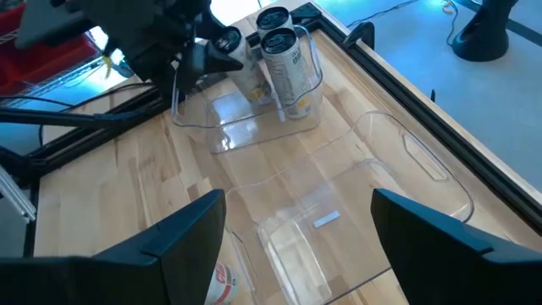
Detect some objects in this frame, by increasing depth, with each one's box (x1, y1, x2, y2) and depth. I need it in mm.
- white and red can: [205, 262, 238, 305], 346 mm
- silver beverage can: [261, 28, 311, 119], 390 mm
- clear plastic bin: [226, 112, 473, 305], 408 mm
- silver beverage can: [256, 7, 293, 38], 427 mm
- silver beverage can: [213, 26, 273, 105], 475 mm
- clear plastic bin: [172, 25, 323, 152], 575 mm
- red plastic bin: [0, 54, 27, 95], 1925 mm
- red plastic bin: [6, 35, 98, 84], 1987 mm
- wire shelf: [0, 54, 104, 108], 2067 mm

